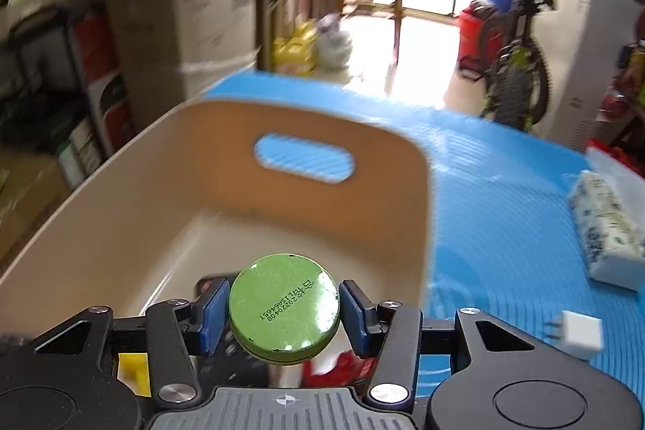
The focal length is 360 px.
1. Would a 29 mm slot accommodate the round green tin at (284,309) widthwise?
no
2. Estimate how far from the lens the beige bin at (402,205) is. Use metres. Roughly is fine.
0.26
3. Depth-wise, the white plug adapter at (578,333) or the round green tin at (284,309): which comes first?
round green tin
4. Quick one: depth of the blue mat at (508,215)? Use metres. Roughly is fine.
0.35
